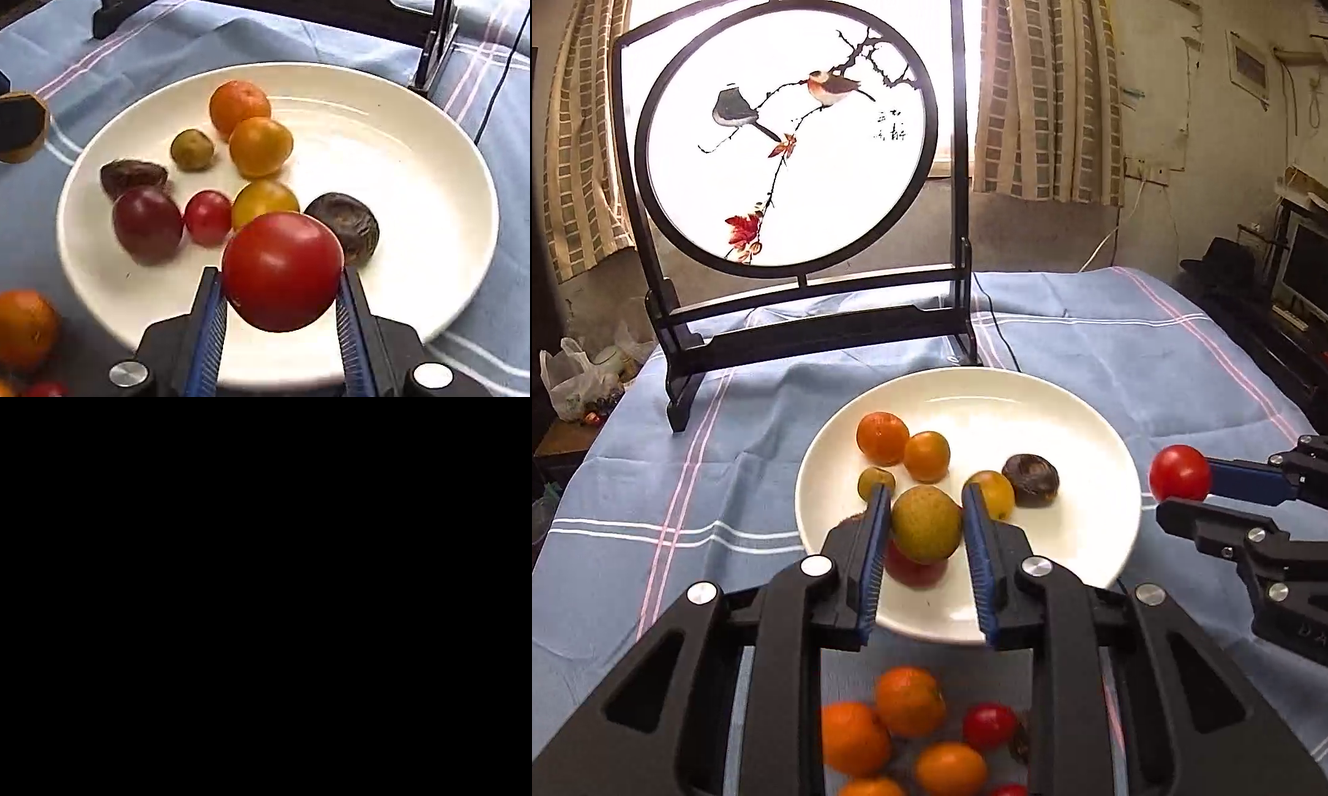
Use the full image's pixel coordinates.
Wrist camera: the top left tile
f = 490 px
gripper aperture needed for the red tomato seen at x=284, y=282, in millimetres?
29 mm.
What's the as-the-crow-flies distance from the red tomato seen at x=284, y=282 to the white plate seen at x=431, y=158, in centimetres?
22.6 cm.
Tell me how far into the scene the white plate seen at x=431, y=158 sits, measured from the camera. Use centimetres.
31.3 cm.
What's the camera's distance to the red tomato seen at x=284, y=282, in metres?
0.111 m.
